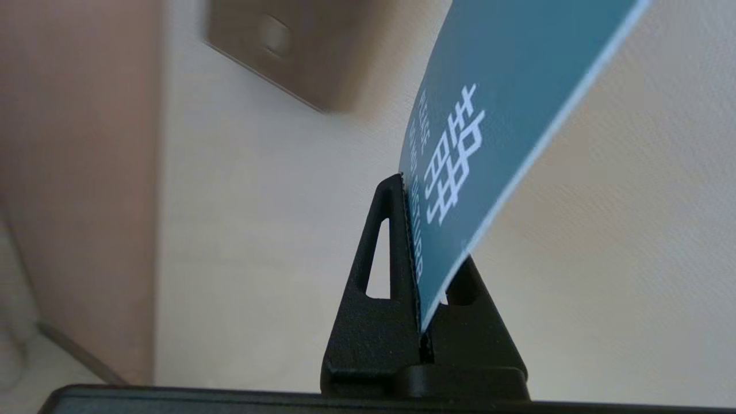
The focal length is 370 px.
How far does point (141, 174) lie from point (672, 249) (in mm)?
399

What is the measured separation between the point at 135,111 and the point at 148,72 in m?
0.042

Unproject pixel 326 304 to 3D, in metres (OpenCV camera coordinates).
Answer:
(-0.032, 0.072, 0.278)

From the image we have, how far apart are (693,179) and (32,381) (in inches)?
39.08

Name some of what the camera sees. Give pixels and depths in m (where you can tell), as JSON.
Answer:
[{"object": "sign", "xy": [500, 114]}, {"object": "lock plate", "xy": [299, 52], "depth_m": 0.165}]

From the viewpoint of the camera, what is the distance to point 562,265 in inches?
7.34

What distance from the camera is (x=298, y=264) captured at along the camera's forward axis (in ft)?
0.873

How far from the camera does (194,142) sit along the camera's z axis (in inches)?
9.63

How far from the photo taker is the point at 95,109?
32.6 cm

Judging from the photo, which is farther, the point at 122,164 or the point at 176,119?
the point at 122,164

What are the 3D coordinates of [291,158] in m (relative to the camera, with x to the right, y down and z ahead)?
(-0.046, -0.029, 0.220)

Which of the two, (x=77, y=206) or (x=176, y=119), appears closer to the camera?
(x=176, y=119)

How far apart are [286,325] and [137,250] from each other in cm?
23.2

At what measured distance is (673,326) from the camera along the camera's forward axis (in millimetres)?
182

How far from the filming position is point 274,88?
199 millimetres

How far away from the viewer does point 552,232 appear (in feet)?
0.588

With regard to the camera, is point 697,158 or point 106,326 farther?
point 106,326

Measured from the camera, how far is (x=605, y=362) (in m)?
0.209
